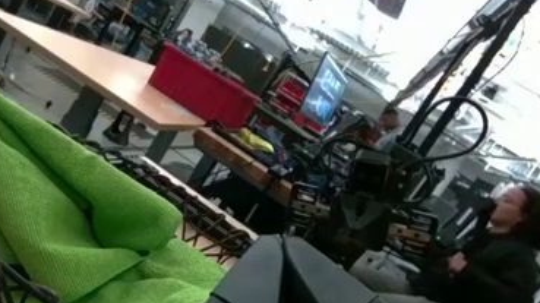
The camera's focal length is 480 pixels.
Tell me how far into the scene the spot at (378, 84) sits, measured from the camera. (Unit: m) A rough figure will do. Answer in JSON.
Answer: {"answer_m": 5.57}
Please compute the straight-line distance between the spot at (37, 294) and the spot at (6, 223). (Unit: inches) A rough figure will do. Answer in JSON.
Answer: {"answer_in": 3}
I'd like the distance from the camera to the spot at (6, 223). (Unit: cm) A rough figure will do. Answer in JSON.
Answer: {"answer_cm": 29}
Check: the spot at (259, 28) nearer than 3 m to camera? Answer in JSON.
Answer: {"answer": false}
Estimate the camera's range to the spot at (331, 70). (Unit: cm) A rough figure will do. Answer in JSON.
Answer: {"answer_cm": 358}
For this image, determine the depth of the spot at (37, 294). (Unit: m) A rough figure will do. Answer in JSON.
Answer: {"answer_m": 0.23}
